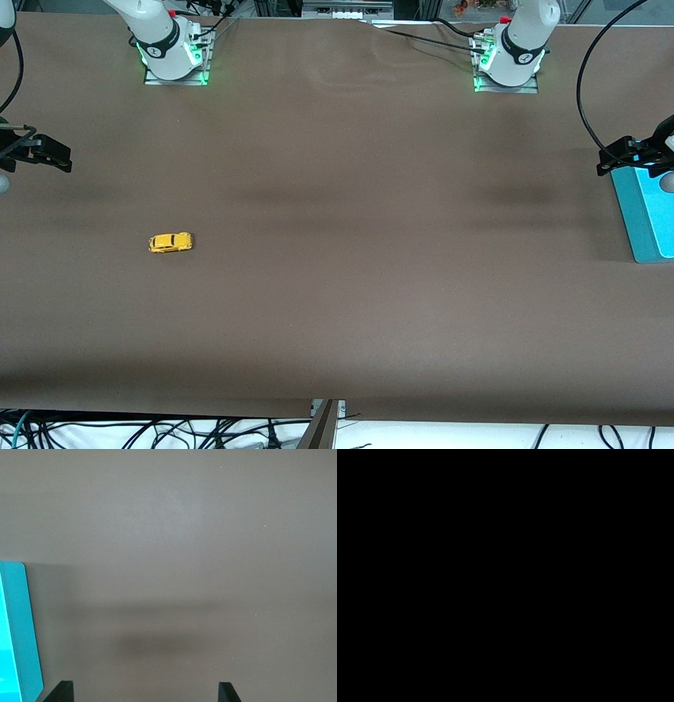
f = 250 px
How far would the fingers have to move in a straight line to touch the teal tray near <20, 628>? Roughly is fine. 42 cm
